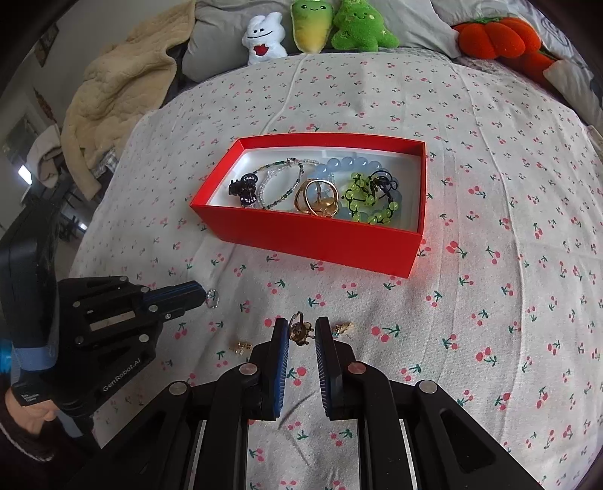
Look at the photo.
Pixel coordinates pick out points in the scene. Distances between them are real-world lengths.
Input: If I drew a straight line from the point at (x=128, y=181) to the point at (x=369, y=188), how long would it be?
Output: I'd say 49.9 cm.
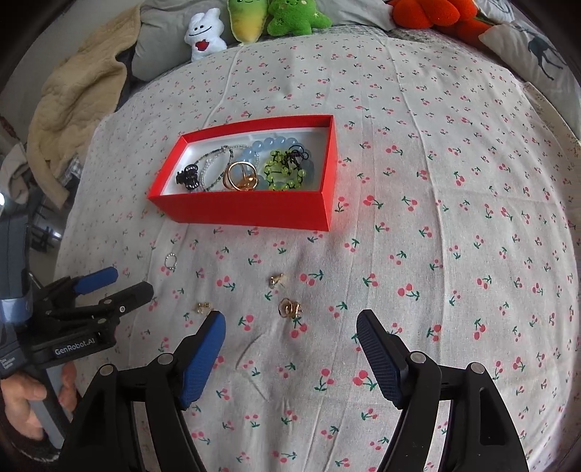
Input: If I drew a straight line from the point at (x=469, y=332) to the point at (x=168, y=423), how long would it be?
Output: I'd say 20.0 cm.
